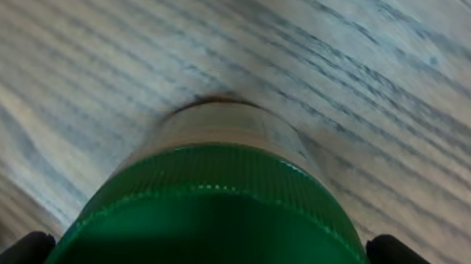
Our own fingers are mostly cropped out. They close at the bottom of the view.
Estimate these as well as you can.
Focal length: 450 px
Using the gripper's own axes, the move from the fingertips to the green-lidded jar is 0.001 m left, 0.017 m up and 0.017 m back.
